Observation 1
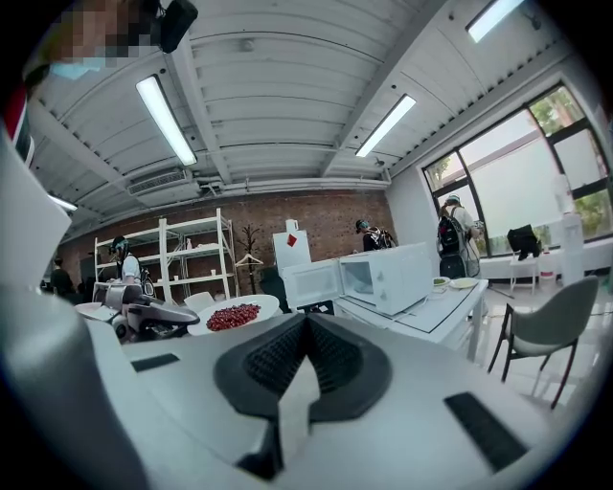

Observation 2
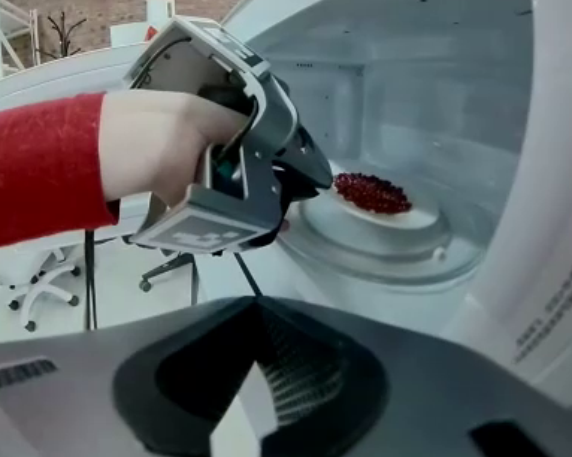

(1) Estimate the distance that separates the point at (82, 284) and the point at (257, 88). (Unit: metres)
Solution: ~1.53 m
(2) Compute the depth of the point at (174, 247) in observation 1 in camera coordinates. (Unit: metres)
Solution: Around 2.04 m.
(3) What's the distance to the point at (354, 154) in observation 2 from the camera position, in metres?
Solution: 0.37 m from the camera.
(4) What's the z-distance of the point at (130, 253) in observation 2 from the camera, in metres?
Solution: Roughly 1.31 m.
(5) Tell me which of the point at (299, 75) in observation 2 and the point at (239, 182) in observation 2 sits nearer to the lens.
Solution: The point at (239, 182) in observation 2, it seems.
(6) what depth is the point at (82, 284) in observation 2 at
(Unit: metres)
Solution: Around 1.02 m.
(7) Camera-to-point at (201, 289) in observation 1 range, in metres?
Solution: The point at (201, 289) in observation 1 sits about 2.09 m away.
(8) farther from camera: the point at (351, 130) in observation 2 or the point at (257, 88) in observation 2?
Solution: The more distant is the point at (351, 130) in observation 2.
